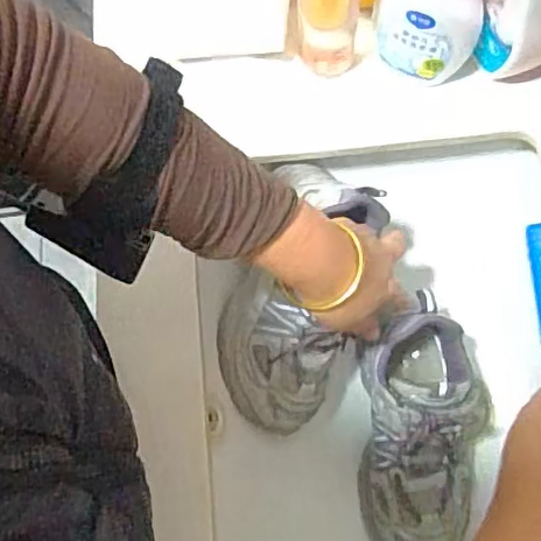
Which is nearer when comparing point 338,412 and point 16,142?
point 16,142

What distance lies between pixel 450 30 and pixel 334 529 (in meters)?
0.413

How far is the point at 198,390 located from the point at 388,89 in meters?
0.301

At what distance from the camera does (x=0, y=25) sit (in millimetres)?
280

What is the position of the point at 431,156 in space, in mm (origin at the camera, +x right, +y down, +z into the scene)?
(146, -102, 596)

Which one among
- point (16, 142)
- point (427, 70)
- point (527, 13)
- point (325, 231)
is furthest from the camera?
point (427, 70)

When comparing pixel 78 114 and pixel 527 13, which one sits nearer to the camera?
pixel 78 114

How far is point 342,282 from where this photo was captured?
43.0 cm

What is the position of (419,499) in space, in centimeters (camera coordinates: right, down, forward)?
(12.3, 18.8, 54.2)

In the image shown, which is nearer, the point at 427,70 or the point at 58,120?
the point at 58,120

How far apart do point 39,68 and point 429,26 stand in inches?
12.47

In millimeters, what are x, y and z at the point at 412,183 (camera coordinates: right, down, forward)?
(132, -80, 612)

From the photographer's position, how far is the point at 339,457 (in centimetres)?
59.7

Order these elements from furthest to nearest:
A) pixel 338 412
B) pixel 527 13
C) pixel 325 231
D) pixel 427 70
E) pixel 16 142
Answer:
pixel 338 412, pixel 427 70, pixel 527 13, pixel 325 231, pixel 16 142

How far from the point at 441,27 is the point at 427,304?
223 millimetres

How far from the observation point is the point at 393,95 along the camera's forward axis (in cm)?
57.7

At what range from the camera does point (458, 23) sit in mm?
497

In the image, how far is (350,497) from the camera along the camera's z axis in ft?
1.916

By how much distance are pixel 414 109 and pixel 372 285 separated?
0.199m

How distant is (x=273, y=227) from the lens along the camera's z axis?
0.385 meters

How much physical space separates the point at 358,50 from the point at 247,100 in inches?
4.25

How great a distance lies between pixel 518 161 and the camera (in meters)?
0.585

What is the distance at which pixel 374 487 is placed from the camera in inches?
21.62
